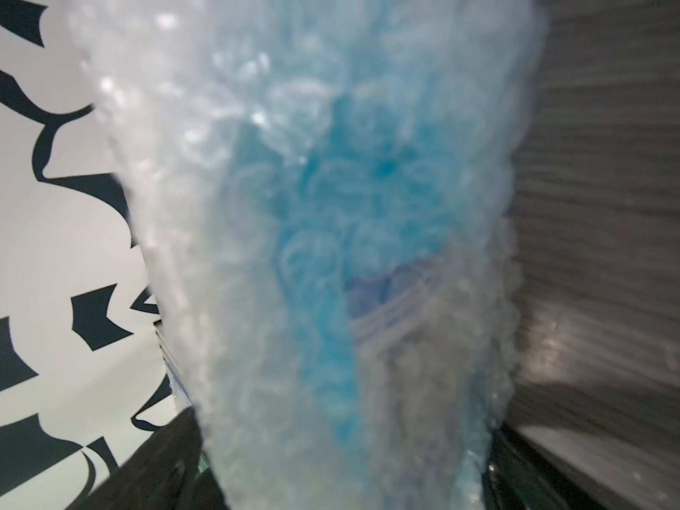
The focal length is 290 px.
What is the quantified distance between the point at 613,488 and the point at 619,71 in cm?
9.2

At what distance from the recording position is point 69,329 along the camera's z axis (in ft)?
1.503

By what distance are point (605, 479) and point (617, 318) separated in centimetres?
4.3

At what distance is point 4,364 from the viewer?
0.415 m

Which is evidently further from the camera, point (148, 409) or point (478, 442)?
point (148, 409)

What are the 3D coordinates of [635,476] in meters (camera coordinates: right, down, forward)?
(0.072, 0.050, 0.068)

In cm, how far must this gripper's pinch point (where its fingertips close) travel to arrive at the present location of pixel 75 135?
51.3

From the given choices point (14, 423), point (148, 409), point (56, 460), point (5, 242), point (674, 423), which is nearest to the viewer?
point (674, 423)

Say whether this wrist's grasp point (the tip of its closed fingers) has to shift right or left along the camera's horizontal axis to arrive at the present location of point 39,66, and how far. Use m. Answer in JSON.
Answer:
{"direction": "left", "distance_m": 0.369}

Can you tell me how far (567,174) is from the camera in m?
0.061

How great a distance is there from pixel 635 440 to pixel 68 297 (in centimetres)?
62.0

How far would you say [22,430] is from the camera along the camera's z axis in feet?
1.489

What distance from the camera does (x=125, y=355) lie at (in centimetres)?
53.5

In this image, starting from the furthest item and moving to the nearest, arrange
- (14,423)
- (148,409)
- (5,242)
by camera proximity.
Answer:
1. (148,409)
2. (14,423)
3. (5,242)

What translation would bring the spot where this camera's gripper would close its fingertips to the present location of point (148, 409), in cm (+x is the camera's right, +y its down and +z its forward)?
(-40.3, 25.0, 50.5)

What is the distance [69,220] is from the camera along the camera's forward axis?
1.370 ft

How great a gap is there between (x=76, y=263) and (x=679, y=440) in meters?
0.608

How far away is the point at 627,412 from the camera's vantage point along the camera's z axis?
0.215 ft

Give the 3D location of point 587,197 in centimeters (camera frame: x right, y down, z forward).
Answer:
(5.3, -1.1, 6.0)

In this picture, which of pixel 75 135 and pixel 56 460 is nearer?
pixel 75 135

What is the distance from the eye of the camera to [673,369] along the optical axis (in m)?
0.058

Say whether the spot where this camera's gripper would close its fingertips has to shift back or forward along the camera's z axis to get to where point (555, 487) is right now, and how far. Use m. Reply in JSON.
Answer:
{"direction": "back", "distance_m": 0.027}

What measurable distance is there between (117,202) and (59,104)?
132mm

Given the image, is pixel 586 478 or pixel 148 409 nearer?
pixel 586 478

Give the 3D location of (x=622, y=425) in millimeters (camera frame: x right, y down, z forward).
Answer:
(67, 38, 67)

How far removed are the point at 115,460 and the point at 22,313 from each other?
353mm

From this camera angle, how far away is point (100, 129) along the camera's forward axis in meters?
0.409
